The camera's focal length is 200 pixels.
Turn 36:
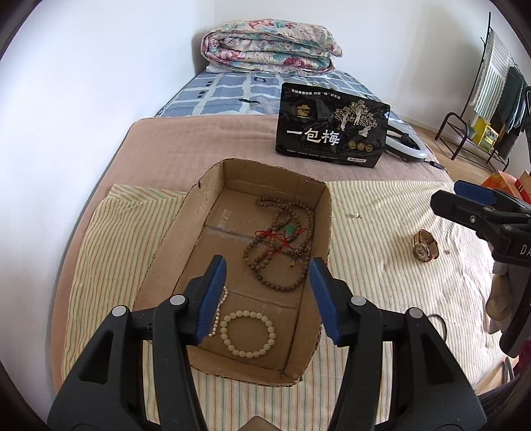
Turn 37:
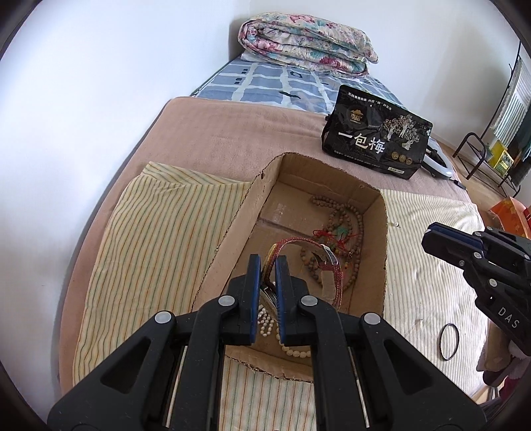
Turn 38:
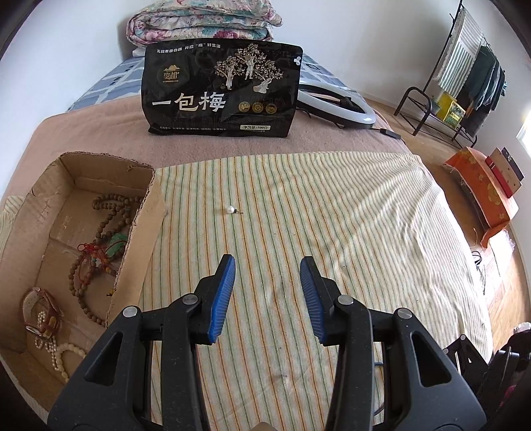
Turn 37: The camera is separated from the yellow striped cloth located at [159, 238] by 245 millimeters.
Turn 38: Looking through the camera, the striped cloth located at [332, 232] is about 229 millimeters away.
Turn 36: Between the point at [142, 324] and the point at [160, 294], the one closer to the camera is the point at [142, 324].
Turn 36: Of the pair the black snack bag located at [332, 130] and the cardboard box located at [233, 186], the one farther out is the black snack bag.
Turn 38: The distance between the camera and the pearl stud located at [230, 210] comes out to 221 millimeters.
